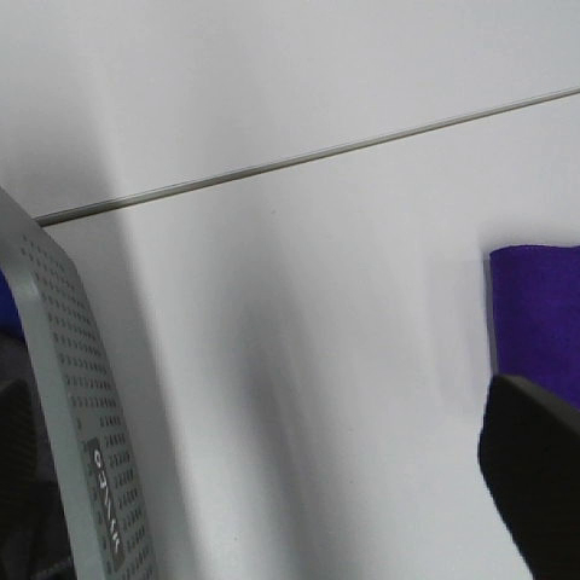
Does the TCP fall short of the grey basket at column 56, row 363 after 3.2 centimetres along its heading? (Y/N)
Y
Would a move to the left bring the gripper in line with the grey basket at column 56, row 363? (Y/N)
Y
